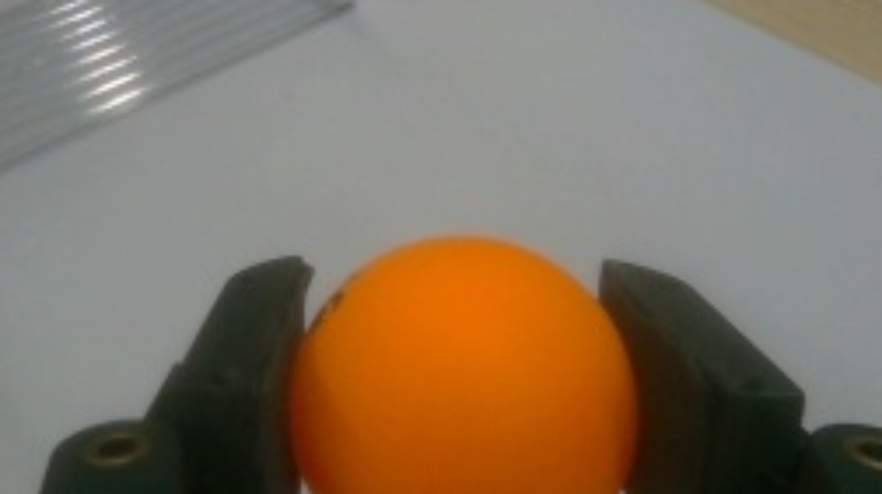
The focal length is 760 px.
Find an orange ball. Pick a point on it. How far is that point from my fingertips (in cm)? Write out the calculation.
Where the fingertips would meet: pixel (440, 310), depth: about 11.2 cm
Orange ball: pixel (460, 383), depth: about 7.3 cm
Forward = object depth - fingertip depth = 7.3 - 11.2 = -3.9 cm
Right of the fingertips: about -0.1 cm
Down from the fingertips: about 0.5 cm
Total distance = sqrt(forward^2 + right^2 + down^2) = sqrt((-3.9)^2 + (-0.1)^2 + 0.5^2) = 3.9 cm
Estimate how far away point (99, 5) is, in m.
0.313
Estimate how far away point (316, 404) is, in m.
0.079
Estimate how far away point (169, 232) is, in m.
0.234
